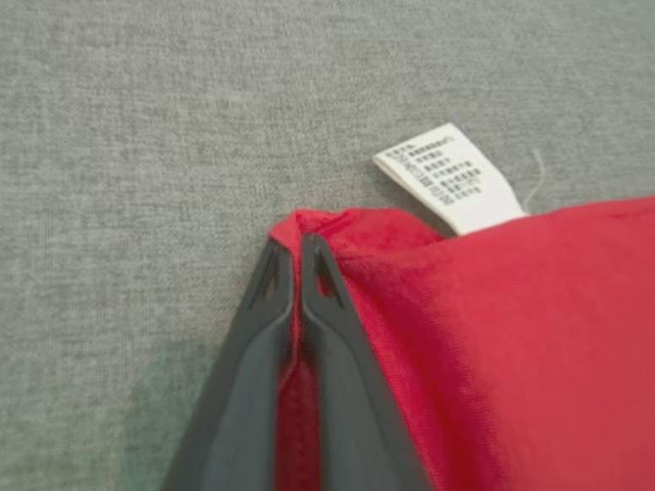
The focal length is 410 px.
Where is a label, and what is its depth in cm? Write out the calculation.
Position in the image: (453, 177)
Edge pixels: (410, 139), (495, 224)
Span in the image = sqrt((495 - 410)^2 + (224 - 139)^2) = 120 px
Physical span ≈ 3.0 cm
Depth = focal length * physical span / span in the image = 410 * 3.0 / 120 = 10.2 cm
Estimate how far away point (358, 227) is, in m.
0.098
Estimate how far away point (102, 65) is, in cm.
9.9
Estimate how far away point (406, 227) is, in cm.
10.0
